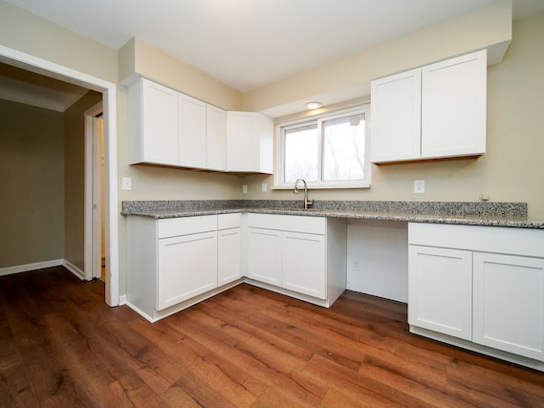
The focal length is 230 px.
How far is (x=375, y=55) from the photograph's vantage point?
2118mm

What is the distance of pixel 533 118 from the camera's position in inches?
71.4

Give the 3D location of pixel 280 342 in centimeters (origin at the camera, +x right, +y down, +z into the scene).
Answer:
(5, 96, 163)

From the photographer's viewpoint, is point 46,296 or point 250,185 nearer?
point 46,296

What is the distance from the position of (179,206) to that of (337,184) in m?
1.78

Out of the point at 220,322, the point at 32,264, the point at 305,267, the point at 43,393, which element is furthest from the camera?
the point at 32,264

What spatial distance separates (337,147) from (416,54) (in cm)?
104

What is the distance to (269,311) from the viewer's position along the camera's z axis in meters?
2.06

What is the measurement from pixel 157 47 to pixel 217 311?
8.09ft

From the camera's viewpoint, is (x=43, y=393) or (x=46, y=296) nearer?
(x=43, y=393)

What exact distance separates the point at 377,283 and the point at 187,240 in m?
1.91

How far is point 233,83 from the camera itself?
2835mm

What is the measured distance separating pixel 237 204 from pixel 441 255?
2.40m

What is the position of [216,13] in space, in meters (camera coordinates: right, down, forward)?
(-0.42, -1.42, 1.73)

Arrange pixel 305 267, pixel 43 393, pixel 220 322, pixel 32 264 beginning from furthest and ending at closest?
pixel 32 264 → pixel 305 267 → pixel 220 322 → pixel 43 393

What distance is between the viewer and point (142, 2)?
1.61 metres

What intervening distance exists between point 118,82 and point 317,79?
6.35ft

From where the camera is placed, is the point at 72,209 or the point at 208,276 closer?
the point at 208,276

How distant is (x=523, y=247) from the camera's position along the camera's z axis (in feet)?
4.61

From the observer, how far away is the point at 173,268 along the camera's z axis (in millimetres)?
1941

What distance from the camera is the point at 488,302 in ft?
4.93

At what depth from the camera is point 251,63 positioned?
241cm

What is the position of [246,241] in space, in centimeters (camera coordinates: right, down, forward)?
(-30, 42, 263)
